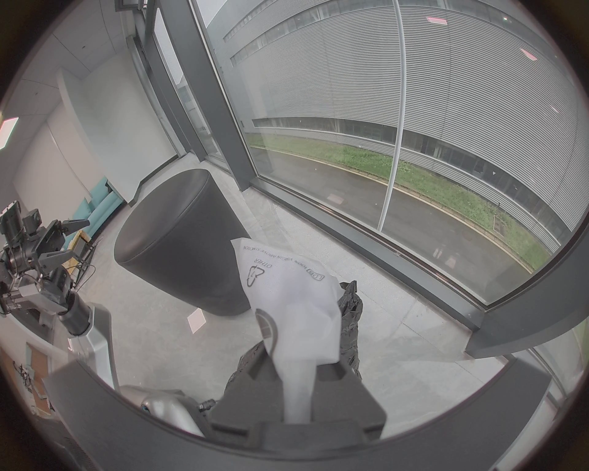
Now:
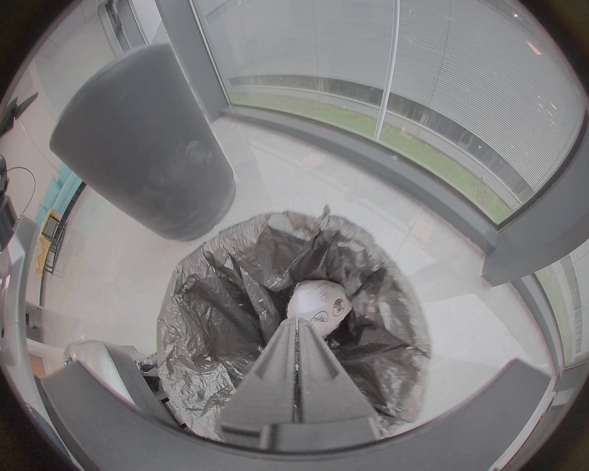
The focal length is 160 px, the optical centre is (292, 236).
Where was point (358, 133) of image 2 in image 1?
[368, 227]
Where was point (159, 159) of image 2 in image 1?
[218, 281]
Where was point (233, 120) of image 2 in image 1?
[261, 193]
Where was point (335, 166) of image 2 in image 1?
[348, 259]
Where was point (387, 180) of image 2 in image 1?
[390, 273]
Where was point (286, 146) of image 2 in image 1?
[308, 234]
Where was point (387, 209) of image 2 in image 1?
[387, 301]
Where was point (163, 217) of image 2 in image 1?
[216, 308]
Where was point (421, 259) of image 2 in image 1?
[409, 342]
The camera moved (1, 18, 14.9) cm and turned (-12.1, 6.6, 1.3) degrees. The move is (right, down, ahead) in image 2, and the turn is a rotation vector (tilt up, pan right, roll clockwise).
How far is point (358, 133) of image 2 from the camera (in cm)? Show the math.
Match in image 1: (368, 227)
Lens distortion: too large to triangulate
Depth ~ 46.4 cm
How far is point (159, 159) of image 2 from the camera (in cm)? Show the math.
Match in image 1: (218, 281)
Lens distortion: too large to triangulate
Depth ~ 22.1 cm
